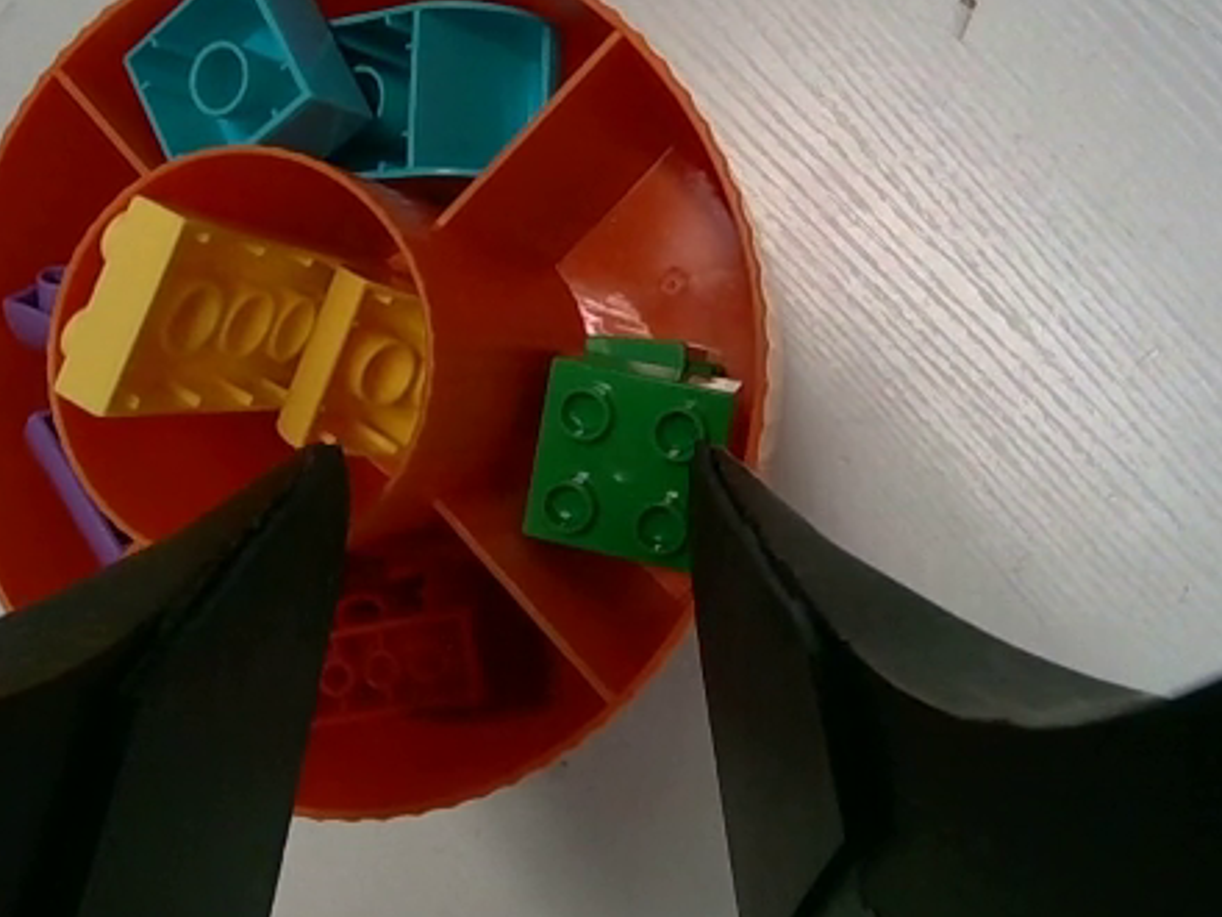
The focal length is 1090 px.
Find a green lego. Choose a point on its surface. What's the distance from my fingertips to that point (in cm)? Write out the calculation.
Where the fingertips would meet: at (515, 471), depth ≈ 14.9 cm
Green lego: at (626, 418), depth ≈ 16.2 cm
Forward = object depth - fingertip depth = 16.2 - 14.9 = 1.3 cm
Right of the fingertips ≈ 1.6 cm
Down from the fingertips ≈ -0.6 cm
Total distance = √(forward² + right² + down²) = √(1.3² + 1.6² + (-0.6)²) = 2.1 cm
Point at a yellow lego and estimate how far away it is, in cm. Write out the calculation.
Location: (201, 318)
Opposite edges: (94, 298), (294, 364)
Apparent size = √((294 - 94)² + (364 - 298)²) = 211 px
Physical size ≈ 3.3 cm
Distance = focal length · physical size / apparent size = 1090 · 3.3 / 211 = 17.0 cm
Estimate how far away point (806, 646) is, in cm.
8.2
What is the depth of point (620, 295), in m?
0.23
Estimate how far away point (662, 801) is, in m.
0.26
